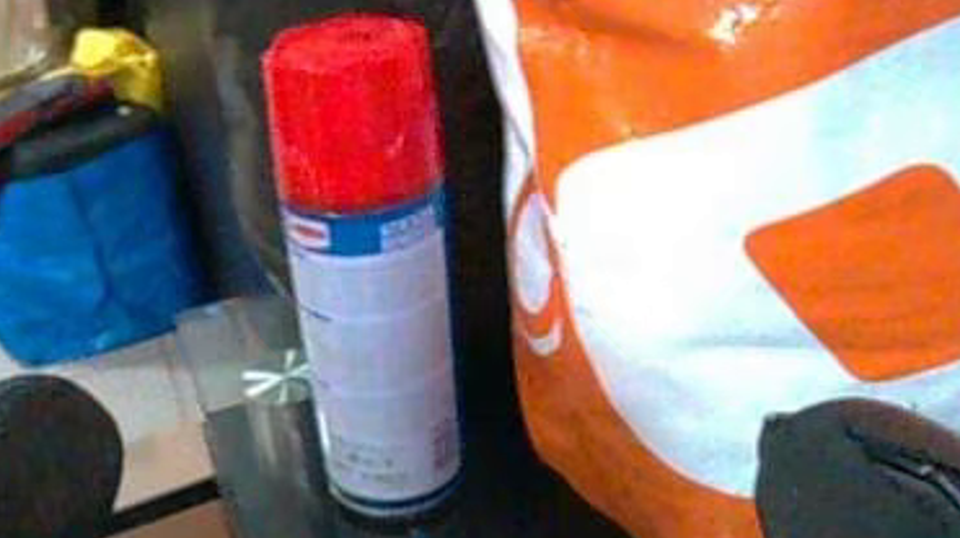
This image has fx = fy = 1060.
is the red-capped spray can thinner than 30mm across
No.

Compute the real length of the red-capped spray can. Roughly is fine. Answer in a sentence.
Measured along its longest side, the red-capped spray can is about 197mm.

